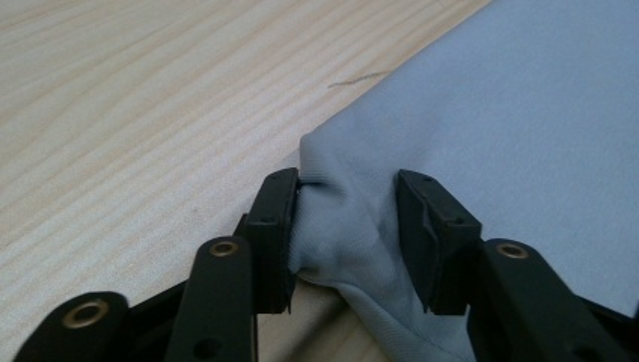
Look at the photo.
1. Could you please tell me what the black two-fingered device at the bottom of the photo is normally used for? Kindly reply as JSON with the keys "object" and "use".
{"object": "gripper", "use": "grasping and holding objects"}
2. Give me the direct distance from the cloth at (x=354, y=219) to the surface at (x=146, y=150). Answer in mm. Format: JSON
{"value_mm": 82}
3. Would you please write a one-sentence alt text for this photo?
A black gripper pinches the corner of a grey-blue cloth lying on a light wooden surface.
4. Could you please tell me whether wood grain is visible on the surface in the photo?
Yes, wood grain is visible.
